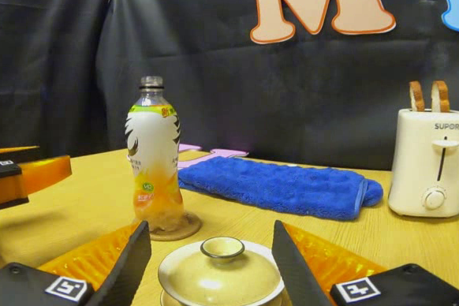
> I want to know how far the round coaster at (x=176, y=234) is from the camera. (Unit: centimeters)
29.7 cm
> Report the depth value at the bottle at (x=151, y=128). (Unit: centimeters)
27.2 cm
> Tell me if the bottle at (x=151, y=128) would slide into a 4 cm opening without touching the sides. Write 1 for yes and 0 for no.
0
